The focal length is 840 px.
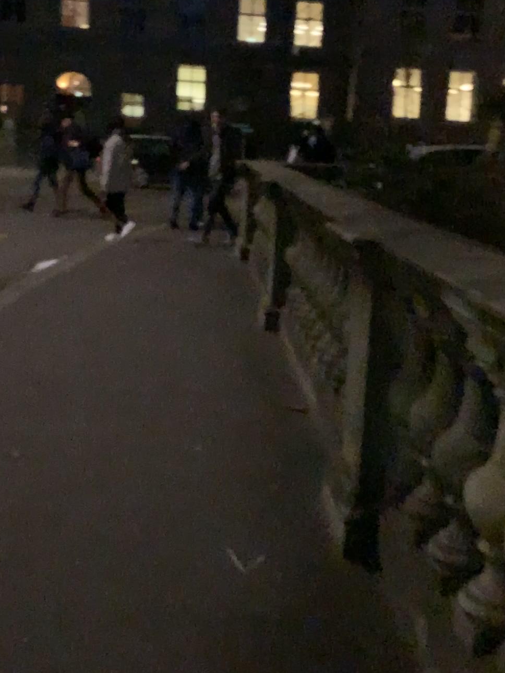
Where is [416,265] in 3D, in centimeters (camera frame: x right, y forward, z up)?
(44, 222, 19)

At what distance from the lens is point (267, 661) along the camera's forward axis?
2221 mm

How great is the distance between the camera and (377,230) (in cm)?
267

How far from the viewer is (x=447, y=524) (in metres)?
2.40

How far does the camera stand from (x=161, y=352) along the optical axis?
196 inches

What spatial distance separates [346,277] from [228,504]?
4.09 ft

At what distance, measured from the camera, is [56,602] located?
2.44 m

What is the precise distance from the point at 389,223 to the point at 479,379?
2.78 ft

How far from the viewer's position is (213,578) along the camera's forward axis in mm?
2598

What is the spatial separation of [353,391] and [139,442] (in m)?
1.00

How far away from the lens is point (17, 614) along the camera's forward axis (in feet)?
7.82

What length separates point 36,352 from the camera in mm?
4906

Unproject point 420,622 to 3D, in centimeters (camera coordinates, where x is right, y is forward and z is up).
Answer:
(45, 229, -76)

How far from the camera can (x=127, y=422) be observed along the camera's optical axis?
389cm

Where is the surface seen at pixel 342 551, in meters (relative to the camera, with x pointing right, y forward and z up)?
(0.29, 2.77, -0.69)
